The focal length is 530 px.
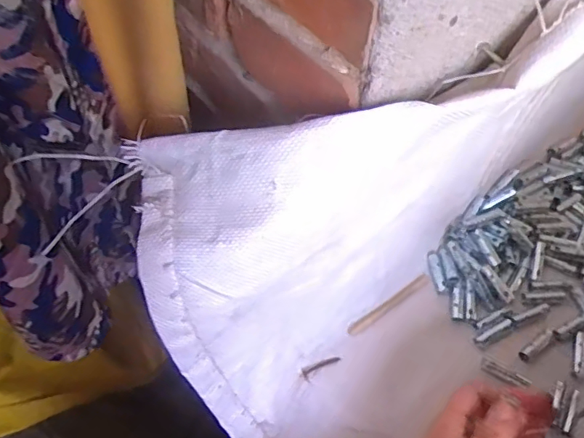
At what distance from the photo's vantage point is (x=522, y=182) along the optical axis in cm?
54.2

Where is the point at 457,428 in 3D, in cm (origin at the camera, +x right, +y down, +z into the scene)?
(10.7, 13.6, 34.5)

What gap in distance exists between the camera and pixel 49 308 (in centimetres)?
40.1

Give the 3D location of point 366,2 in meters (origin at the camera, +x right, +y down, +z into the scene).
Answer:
(0.031, -0.091, 0.222)

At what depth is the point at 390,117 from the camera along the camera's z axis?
10.20 inches

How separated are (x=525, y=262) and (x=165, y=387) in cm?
62.1

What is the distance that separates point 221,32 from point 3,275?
215 millimetres

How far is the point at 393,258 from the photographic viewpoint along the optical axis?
1.520 feet

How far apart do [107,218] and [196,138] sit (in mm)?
315

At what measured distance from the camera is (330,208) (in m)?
0.29

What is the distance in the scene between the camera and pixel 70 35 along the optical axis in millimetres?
290

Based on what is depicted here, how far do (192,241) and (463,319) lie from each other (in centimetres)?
29.6

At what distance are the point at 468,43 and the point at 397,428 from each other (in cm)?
29.5

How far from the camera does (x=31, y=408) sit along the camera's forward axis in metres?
0.87

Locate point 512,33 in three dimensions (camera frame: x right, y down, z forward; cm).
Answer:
(13.0, -10.9, 31.3)

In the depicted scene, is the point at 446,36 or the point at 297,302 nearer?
the point at 446,36

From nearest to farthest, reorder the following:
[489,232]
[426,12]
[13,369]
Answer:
[426,12], [489,232], [13,369]

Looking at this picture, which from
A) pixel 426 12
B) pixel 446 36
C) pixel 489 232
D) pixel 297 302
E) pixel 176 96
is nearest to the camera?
pixel 426 12

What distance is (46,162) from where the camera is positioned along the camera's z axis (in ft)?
1.42

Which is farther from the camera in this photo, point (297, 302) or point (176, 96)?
point (297, 302)

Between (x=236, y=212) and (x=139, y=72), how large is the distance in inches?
4.87

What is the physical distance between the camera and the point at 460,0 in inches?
9.83

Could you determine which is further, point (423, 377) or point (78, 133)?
point (423, 377)
